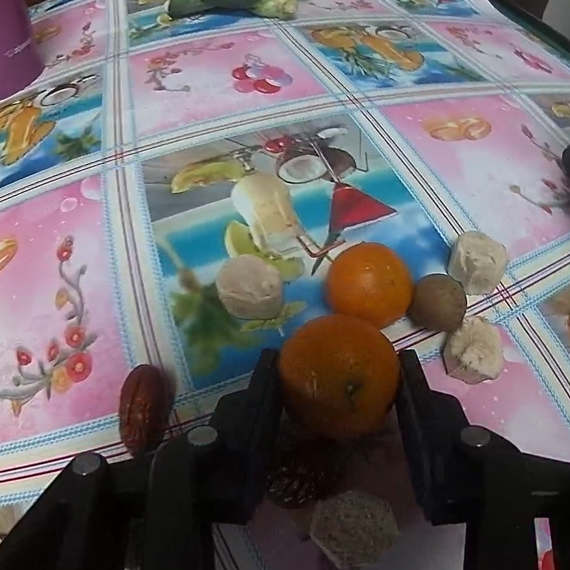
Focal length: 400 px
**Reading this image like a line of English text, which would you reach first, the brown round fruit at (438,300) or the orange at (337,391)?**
the orange

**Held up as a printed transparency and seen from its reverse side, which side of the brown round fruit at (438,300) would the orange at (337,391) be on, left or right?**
right

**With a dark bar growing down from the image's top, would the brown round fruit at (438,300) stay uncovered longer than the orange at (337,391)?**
no

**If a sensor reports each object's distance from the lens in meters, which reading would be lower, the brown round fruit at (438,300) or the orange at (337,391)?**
the orange

